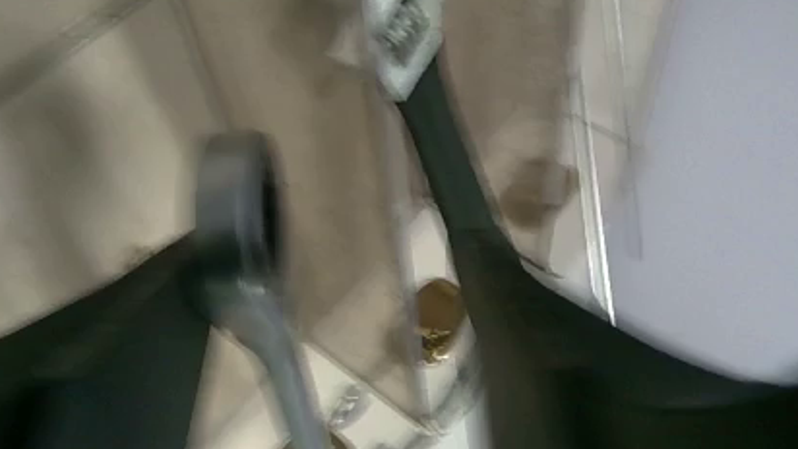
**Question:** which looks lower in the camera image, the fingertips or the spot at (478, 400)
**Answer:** the spot at (478, 400)

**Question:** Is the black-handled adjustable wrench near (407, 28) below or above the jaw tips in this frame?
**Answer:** above

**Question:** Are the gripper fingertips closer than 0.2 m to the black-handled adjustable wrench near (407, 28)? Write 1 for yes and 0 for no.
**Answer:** 1

